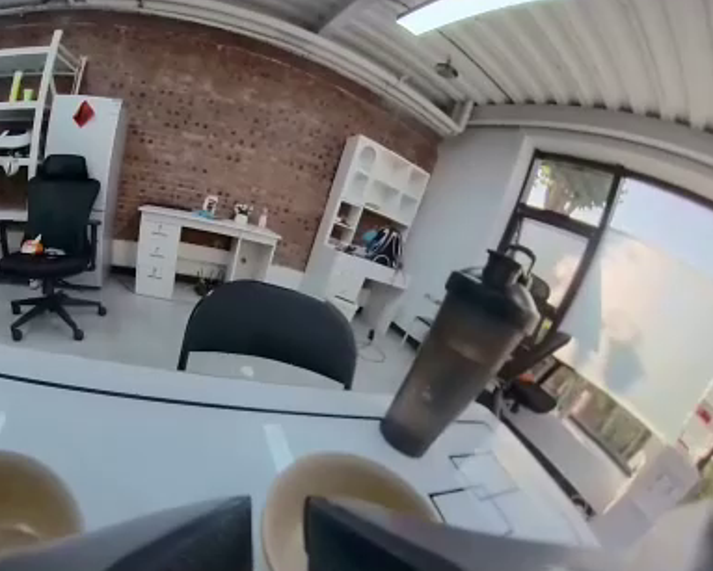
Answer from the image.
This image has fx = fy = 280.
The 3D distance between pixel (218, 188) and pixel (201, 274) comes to 3 ft.
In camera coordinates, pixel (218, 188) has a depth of 8 ft.
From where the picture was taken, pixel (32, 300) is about 4 ft away.
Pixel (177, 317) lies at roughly 6 ft from the camera.
